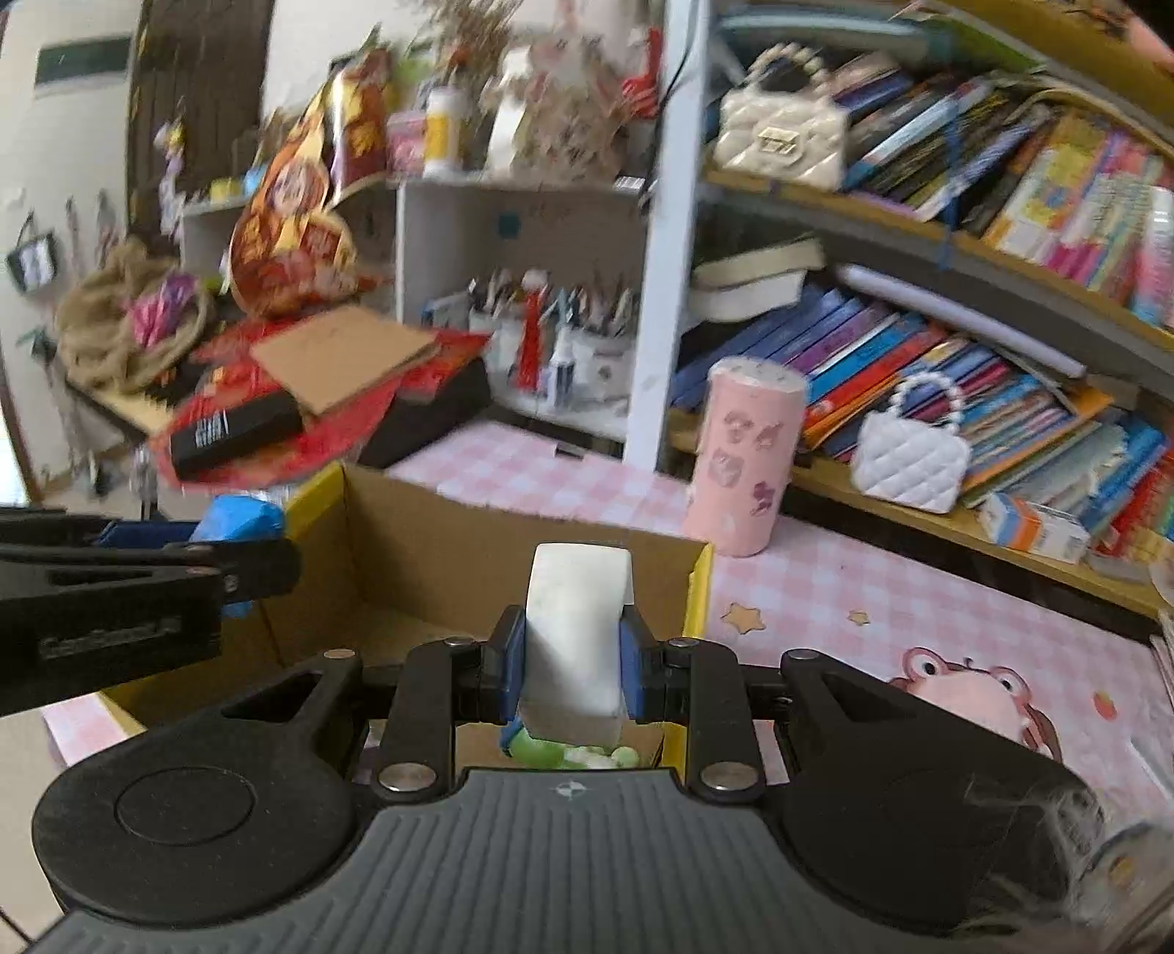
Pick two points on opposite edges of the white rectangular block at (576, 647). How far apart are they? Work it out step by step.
True span: about 5.4 cm
Endpoints: (570, 744), (583, 543)
Span in the image = sqrt((583 - 570)^2 + (744 - 543)^2) = 201 px
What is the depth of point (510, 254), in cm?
91.2
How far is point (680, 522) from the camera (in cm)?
53.3
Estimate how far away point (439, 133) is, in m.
0.625
